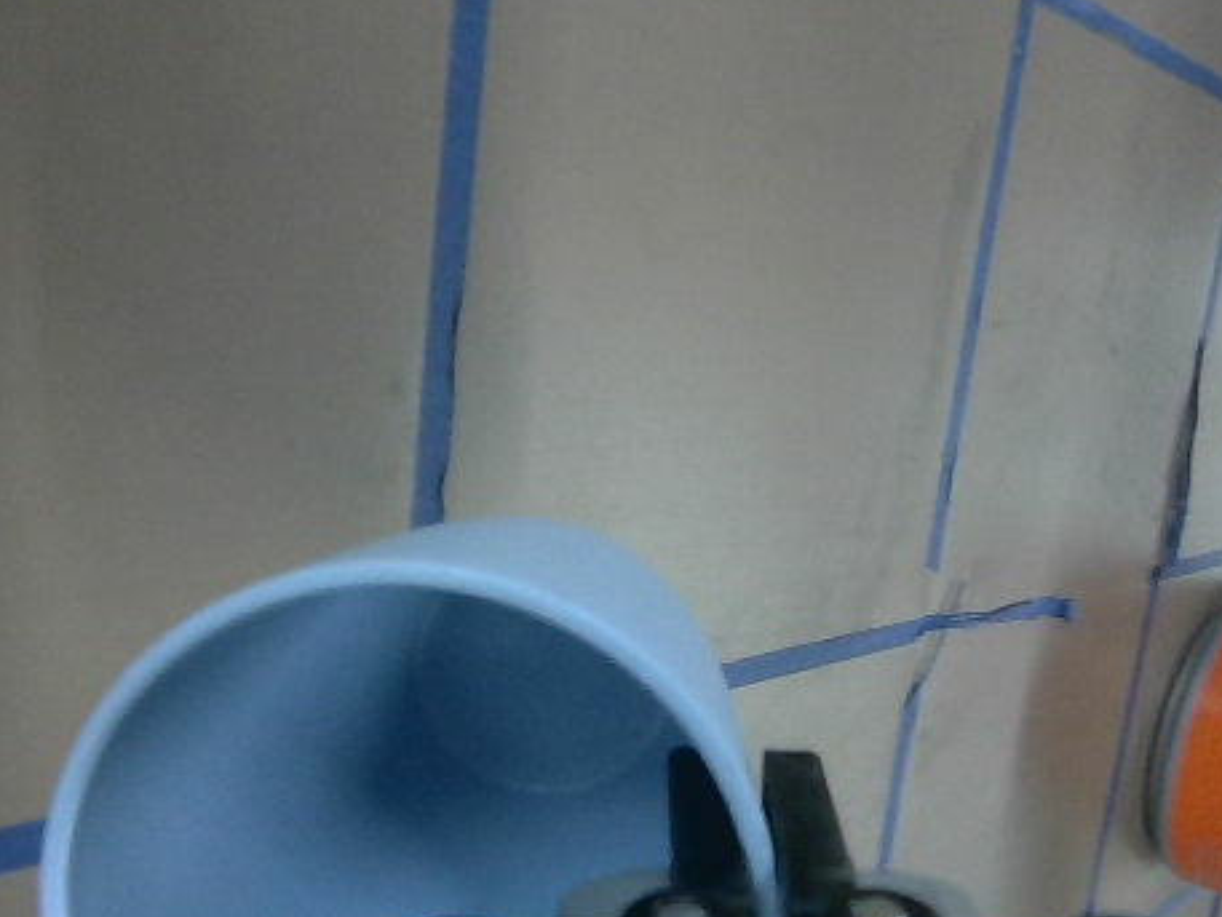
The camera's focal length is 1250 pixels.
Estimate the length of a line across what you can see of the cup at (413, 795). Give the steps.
Actual size ~ 7.8 cm
Edge pixels: (47, 831), (747, 764)
Size in pixels = sqrt((747 - 47)**2 + (831 - 764)**2) = 703 px
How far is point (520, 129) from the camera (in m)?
0.289
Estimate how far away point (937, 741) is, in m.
0.521
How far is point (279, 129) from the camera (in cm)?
24.7
